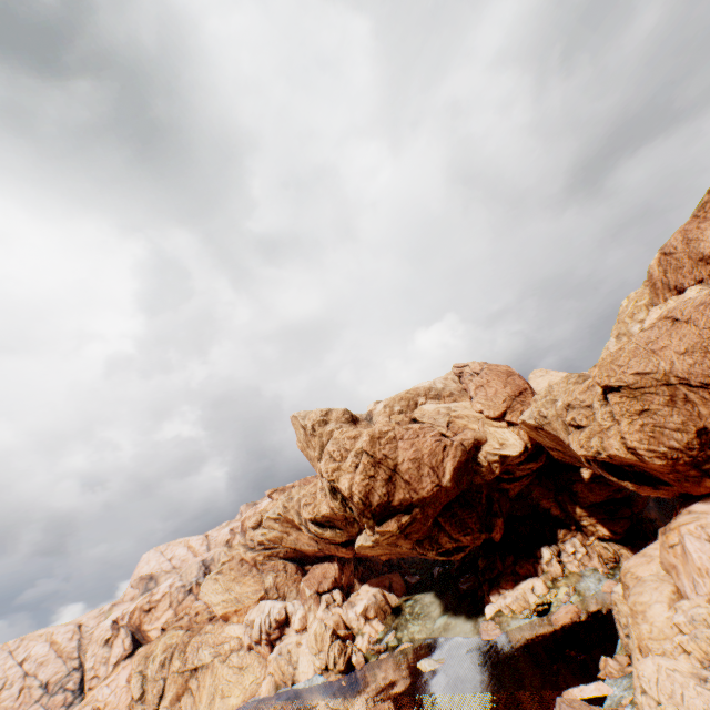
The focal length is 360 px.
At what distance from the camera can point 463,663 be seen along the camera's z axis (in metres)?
47.6

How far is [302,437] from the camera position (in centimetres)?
7169

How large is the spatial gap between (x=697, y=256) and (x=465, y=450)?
3625cm

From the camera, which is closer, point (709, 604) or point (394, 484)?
point (709, 604)

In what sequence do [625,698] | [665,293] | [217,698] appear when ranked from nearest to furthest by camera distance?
[625,698], [665,293], [217,698]

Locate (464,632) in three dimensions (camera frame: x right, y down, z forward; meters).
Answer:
(17.54, 44.60, 56.97)

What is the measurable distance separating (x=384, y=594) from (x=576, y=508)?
42.6 meters

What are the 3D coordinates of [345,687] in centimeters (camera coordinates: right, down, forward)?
(-148, 5200, 5556)

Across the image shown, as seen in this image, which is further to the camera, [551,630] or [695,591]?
[551,630]

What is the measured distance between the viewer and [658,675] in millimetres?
22516

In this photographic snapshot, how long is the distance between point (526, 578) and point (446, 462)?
26775 millimetres

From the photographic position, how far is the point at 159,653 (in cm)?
7694

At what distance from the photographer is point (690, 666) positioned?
72.7 ft

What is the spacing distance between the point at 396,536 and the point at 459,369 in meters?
36.7

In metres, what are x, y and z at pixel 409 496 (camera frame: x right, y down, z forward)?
(8.00, 20.61, 51.72)

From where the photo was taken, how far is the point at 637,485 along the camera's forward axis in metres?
35.2

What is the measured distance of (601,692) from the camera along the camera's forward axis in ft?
104

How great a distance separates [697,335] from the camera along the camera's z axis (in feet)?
100

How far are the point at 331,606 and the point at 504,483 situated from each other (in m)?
44.0

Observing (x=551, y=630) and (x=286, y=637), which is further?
(x=286, y=637)

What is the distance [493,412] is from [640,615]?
35.3 meters

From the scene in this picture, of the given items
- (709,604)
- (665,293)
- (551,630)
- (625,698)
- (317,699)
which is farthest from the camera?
(317,699)

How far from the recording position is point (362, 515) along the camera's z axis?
54.4m
